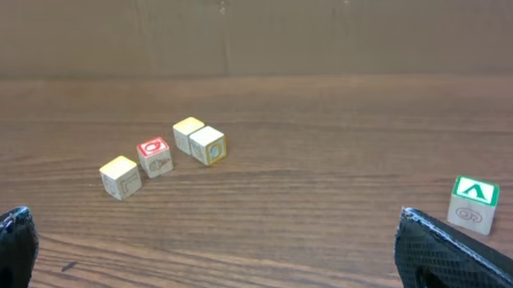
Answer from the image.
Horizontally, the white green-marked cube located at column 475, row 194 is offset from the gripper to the right.
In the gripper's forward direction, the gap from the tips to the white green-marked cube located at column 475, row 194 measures 6.3 inches.
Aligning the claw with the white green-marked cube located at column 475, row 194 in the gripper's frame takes 8.1 inches to the right and 4.8 inches down.
